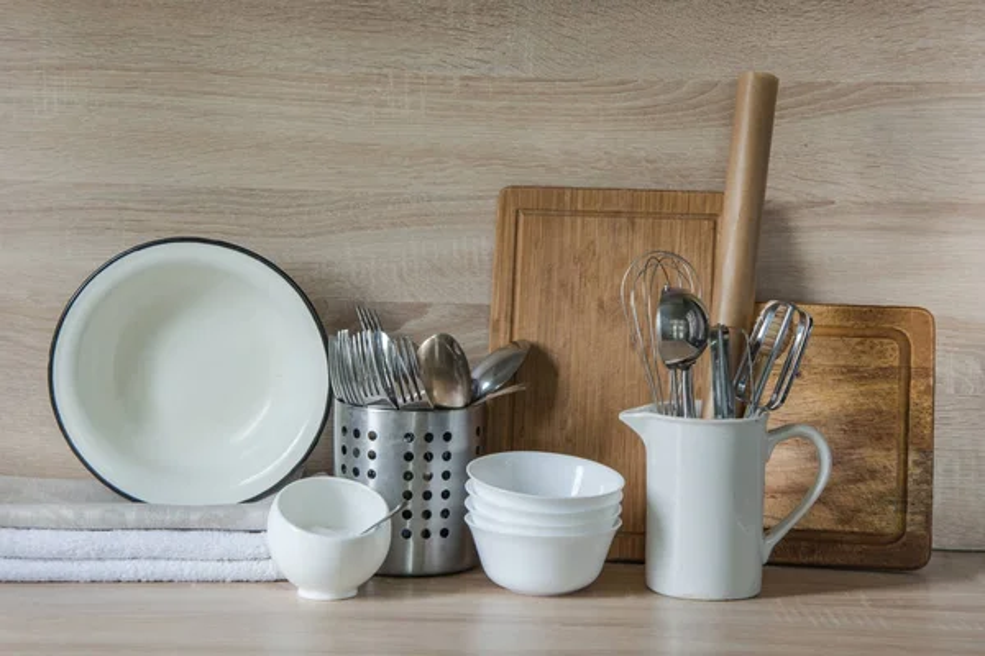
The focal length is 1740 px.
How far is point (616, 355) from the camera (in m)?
1.386
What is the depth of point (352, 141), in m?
1.422
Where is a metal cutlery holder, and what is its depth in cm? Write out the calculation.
Position in the image: (416, 479)
Endpoints: (388, 409), (450, 573)
Apparent size = √((450 − 388)² + (573 − 409)²) = 175 px
Physical size ≈ 13.2 cm
Depth = focal length × physical size / apparent size = 1740 × 13.2 / 175 = 131.2 cm
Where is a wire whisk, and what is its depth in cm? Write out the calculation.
Position in the image: (645, 309)
Endpoints: (654, 407), (659, 251)
Apparent size = √((659 − 654)² + (407 − 251)²) = 156 px
Physical size ≈ 12.5 cm
Depth = focal length × physical size / apparent size = 1740 × 12.5 / 156 = 139.4 cm
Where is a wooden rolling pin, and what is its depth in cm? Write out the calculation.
Position in the image: (744, 210)
Endpoints: (708, 417), (760, 72)
Apparent size = √((760 − 708)² + (417 − 72)²) = 349 px
Physical size ≈ 27.1 cm
Depth = focal length × physical size / apparent size = 1740 × 27.1 / 349 = 135.1 cm
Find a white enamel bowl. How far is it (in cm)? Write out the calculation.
Position in the image: (191, 373)
Endpoints: (53, 346), (325, 399)
Apparent size = √((325 − 53)² + (399 − 346)²) = 277 px
Physical size ≈ 22.3 cm
Depth = focal length × physical size / apparent size = 1740 × 22.3 / 277 = 140.1 cm
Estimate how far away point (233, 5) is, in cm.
141.8
